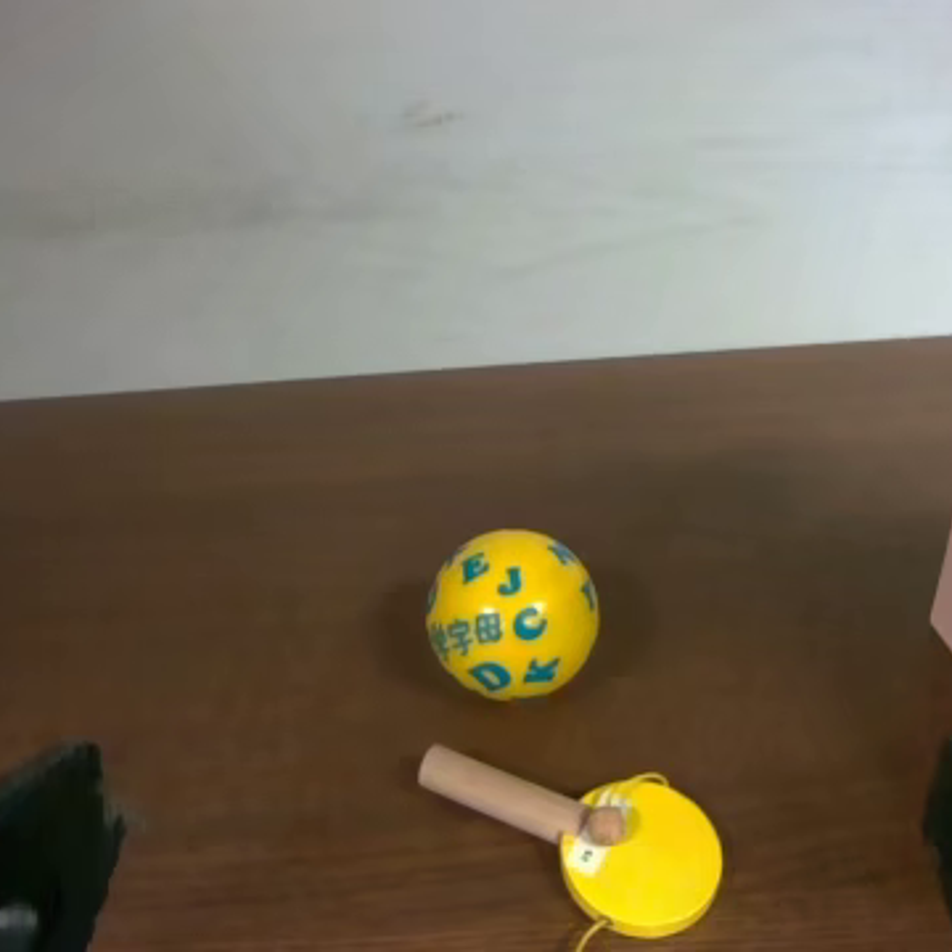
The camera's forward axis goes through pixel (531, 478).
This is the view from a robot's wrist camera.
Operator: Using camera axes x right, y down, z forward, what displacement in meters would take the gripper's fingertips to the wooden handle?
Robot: 0.007, 0.075, 0.179
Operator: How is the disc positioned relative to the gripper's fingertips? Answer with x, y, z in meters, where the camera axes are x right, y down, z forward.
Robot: 0.035, 0.087, 0.161
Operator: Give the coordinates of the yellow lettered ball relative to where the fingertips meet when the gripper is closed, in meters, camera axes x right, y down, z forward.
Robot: -0.005, 0.011, 0.207
